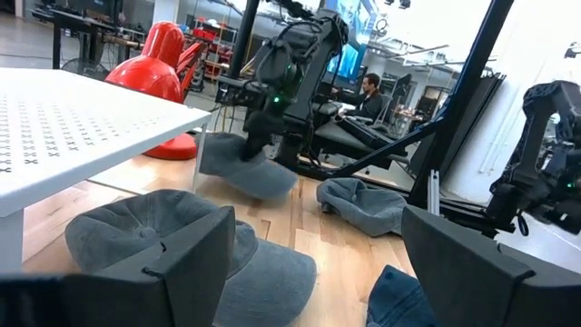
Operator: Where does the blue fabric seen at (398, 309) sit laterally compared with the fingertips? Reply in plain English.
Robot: 10.2 cm to the right, more or less.
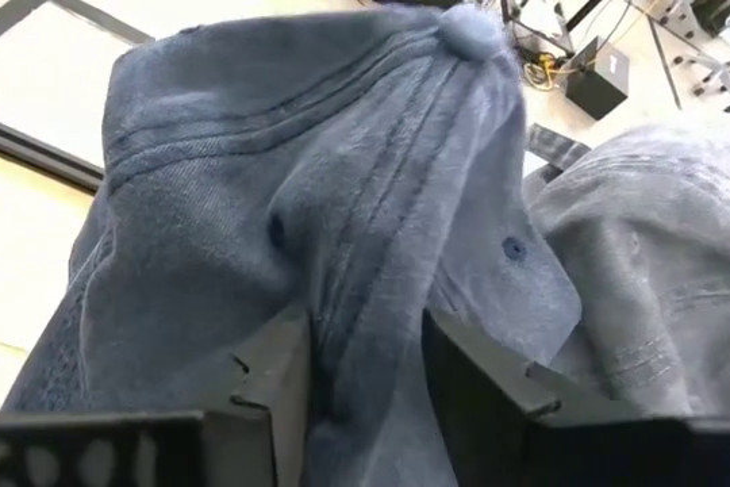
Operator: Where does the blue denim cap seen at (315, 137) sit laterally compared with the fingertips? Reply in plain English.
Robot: 1.5 cm to the left, more or less.
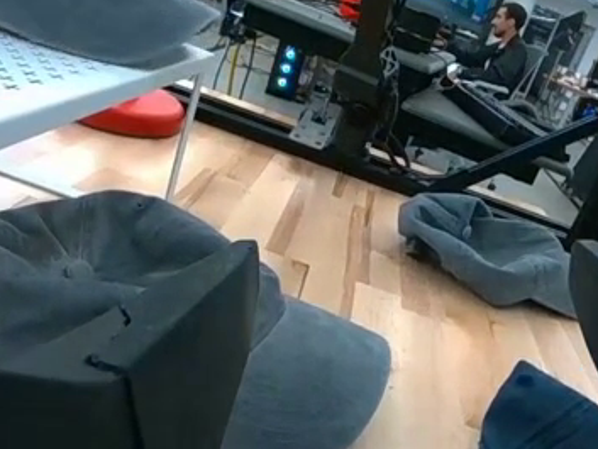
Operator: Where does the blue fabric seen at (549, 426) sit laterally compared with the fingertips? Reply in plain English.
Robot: 9.6 cm to the right, more or less.
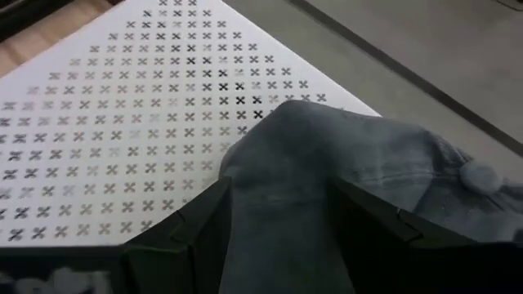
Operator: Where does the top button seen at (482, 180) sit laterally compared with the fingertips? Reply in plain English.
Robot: 8.7 cm to the right, more or less.
